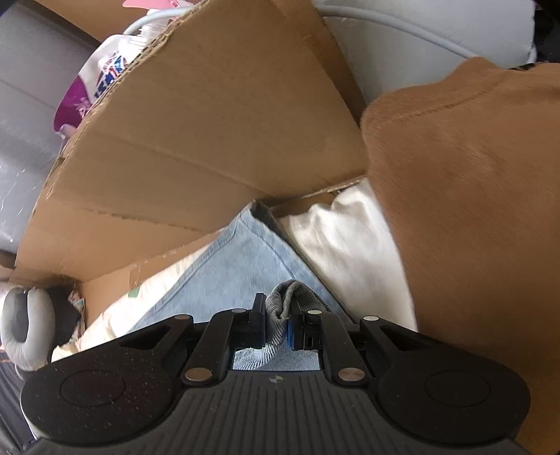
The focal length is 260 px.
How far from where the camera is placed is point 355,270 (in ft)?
0.670

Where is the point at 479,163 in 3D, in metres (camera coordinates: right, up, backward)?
(0.080, 0.029, -0.076)

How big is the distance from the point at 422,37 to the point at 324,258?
0.622 feet

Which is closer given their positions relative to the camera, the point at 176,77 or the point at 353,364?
the point at 353,364

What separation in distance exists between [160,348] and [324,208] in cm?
19.3

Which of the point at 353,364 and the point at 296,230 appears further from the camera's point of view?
the point at 296,230

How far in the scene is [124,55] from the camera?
0.147 metres

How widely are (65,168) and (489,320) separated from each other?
23.9cm

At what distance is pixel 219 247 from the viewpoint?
0.927 feet

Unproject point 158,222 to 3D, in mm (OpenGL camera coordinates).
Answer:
(-133, 16, -272)

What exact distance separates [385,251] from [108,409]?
199 millimetres

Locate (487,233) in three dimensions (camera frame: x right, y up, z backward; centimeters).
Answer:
(7.3, 0.1, -6.7)

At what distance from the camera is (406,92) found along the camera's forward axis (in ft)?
0.331

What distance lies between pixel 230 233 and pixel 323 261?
0.106m

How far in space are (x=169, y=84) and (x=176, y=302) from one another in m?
0.271

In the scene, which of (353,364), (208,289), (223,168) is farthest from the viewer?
(208,289)

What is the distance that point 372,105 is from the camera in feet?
0.363

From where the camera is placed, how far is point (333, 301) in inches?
7.94

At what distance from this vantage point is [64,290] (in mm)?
560

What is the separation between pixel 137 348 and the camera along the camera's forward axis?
67 millimetres

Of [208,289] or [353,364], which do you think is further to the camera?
[208,289]

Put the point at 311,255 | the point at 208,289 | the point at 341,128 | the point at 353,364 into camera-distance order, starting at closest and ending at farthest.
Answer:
the point at 353,364
the point at 341,128
the point at 311,255
the point at 208,289

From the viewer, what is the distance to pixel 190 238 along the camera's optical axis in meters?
0.331
